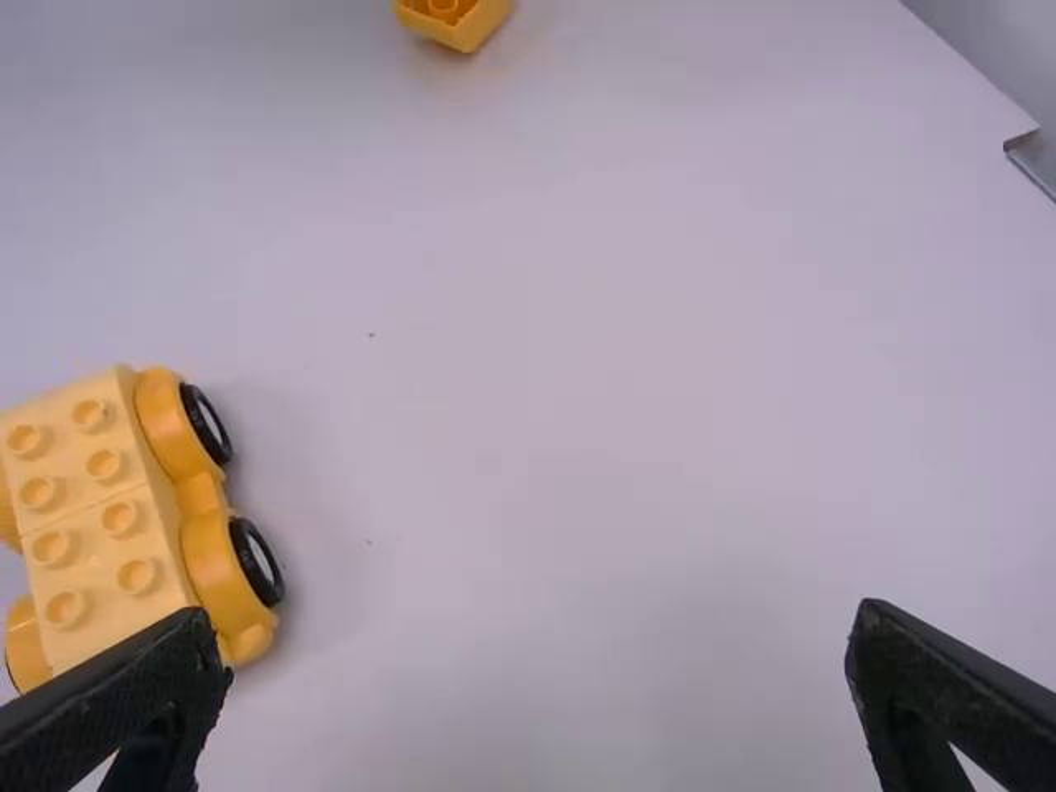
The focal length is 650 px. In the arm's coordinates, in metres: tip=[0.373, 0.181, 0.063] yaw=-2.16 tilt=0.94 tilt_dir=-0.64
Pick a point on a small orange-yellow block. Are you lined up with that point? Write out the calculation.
Small orange-yellow block: at (456, 23)
Spot straight below the gripper: (513, 690)
Error right in the image ≈ -0.028 m
Error up in the image ≈ 0.268 m
Image right, in the arm's axes = (cos(yaw), sin(yaw)) = (cos(-2.16), sin(-2.16)) = (-0.556, -0.831)
Image up, in the arm's axes = (-sin(yaw), cos(yaw)) = (0.831, -0.556)
Move = error right · image right + error up · image up = -0.028 · (-0.556, -0.831) + 0.268 · (0.831, -0.556) = (0.238, -0.126) m
New position = tip + move = (0.373, 0.181) + (0.238, -0.126) = (0.611, 0.055) m
Length of the move = √(0.238² + (-0.126)²) = 0.269 m
Lined up (within 0.02 m)? 0.269 ≥ 0.02, so no
